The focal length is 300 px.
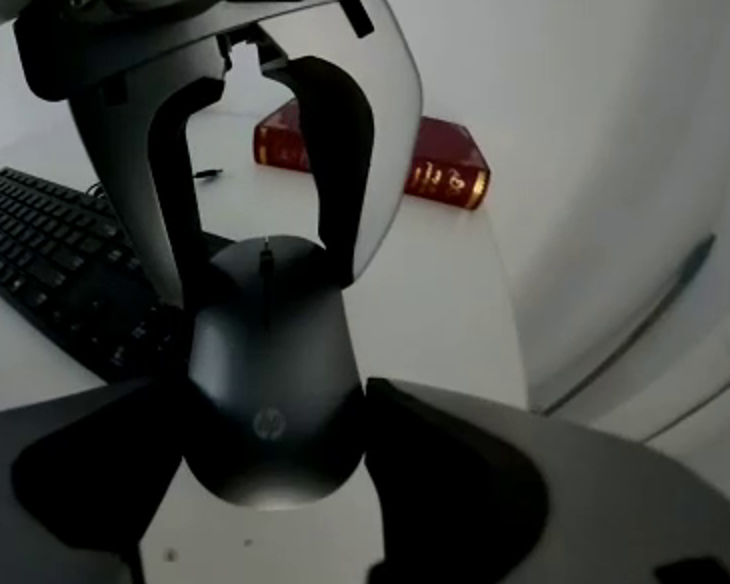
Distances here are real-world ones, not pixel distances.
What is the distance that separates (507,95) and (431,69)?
0.12 m

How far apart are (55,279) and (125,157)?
0.16 metres

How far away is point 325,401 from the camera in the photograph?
0.335ft

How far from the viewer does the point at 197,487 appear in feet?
0.39

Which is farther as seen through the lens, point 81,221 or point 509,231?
point 509,231

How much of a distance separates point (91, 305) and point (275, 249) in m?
0.13

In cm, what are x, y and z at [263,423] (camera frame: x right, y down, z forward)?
(-3.0, 4.2, 9.0)

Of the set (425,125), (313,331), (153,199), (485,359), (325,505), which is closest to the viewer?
(153,199)

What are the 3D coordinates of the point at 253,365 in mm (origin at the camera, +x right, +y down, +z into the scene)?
(-36, 26, 97)

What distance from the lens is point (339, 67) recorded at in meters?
0.07

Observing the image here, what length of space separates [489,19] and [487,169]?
0.746 ft

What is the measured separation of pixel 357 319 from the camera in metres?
0.20

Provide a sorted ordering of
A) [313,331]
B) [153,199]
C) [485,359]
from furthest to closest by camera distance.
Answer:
[485,359] > [313,331] > [153,199]

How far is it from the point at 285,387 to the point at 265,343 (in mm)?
16

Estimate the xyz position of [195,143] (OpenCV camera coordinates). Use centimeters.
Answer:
(-22.5, -20.1, 33.0)

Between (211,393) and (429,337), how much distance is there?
14.1 centimetres

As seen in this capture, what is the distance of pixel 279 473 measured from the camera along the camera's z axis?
8.8 cm

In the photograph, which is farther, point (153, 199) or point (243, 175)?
point (243, 175)

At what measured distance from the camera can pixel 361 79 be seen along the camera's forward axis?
3.06 inches

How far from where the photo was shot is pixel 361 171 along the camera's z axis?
9.9 centimetres

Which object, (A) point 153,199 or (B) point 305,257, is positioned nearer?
(A) point 153,199

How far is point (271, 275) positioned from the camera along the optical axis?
11.6 centimetres

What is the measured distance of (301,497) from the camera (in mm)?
91
